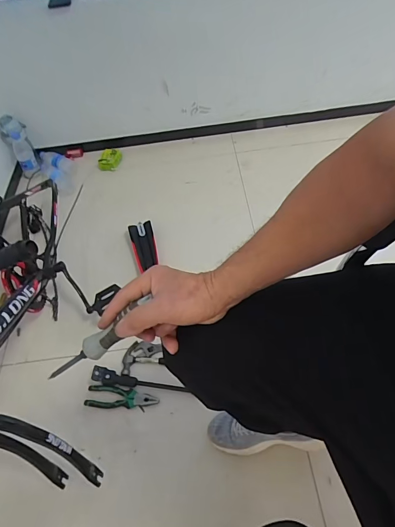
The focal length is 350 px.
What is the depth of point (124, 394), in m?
0.890
